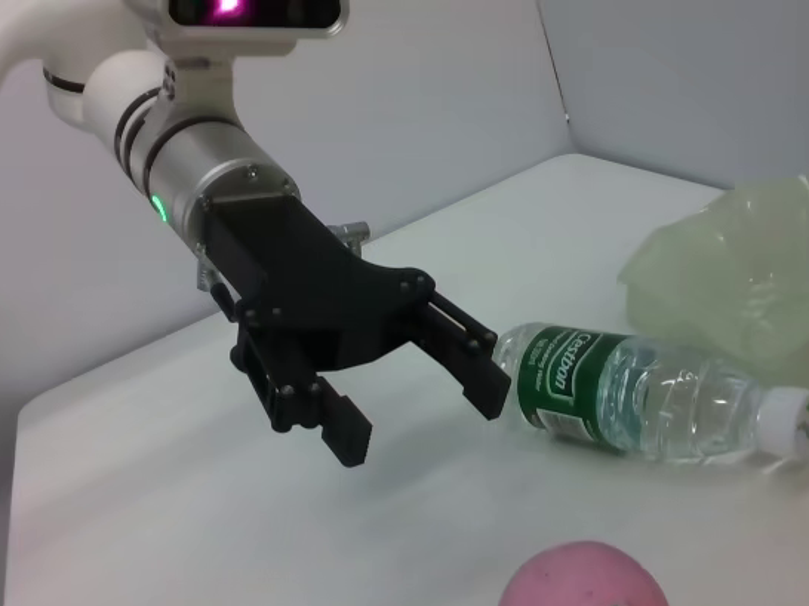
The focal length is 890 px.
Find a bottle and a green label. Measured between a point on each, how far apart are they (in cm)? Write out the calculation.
Bottle: pixel (652, 399), depth ~ 44.1 cm
Green label: pixel (563, 362), depth ~ 47.2 cm
Offset in the image plane ~ 4.4 cm
Depth offset = 47.2 - 44.1 = 3.1 cm
Straight-line distance = sqrt(offset in the image plane**2 + depth offset**2) = sqrt(4.4**2 + 3.1**2) = 5.4 cm
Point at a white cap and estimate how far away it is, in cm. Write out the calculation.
Pixel: (791, 411)
Opposite edges: (787, 458), (792, 389)
Size in pixels = sqrt((792 - 787)**2 + (458 - 389)**2) = 69 px
True size ~ 3.1 cm
Distance from the camera = focal length * true size / size in pixels = 890 * 3.1 / 69 = 40.0 cm
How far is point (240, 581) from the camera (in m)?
0.495
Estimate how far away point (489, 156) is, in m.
0.937
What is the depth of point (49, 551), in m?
0.587
